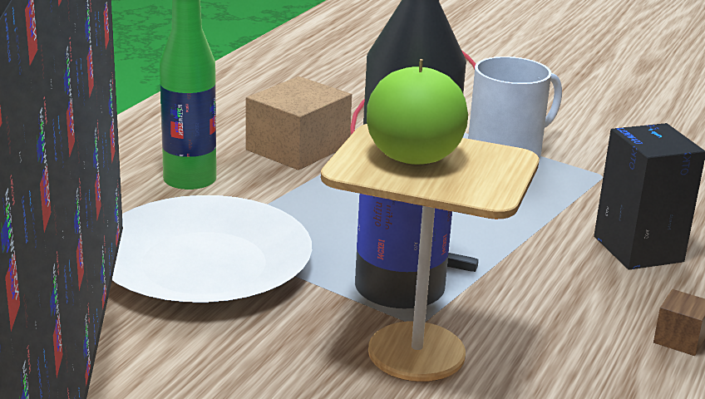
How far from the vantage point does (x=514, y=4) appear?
1962 mm

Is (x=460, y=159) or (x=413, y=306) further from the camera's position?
(x=413, y=306)

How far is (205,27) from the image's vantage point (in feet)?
13.482

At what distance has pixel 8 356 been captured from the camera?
1.751 ft

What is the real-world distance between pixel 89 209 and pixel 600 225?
2.027ft

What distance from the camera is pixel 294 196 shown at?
4.256 feet

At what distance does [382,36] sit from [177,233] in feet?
1.070

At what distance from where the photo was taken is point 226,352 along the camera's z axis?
1026 mm

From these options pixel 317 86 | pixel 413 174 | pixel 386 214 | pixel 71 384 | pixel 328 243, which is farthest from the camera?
pixel 317 86

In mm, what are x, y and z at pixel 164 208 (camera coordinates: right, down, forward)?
(-195, 9, 1217)

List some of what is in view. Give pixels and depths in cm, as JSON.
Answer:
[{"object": "mug", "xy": [512, 102], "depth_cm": 135.1}, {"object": "box", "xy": [298, 122], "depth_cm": 133.1}]

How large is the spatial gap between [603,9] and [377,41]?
40.70 inches

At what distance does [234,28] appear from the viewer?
4115mm

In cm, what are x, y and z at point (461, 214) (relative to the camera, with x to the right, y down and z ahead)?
(11.9, 1.7, 127.6)

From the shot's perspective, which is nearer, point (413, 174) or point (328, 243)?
point (413, 174)

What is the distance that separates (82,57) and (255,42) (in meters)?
0.992

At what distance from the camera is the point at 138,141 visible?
4.621ft

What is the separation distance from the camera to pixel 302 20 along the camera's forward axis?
6.036 feet
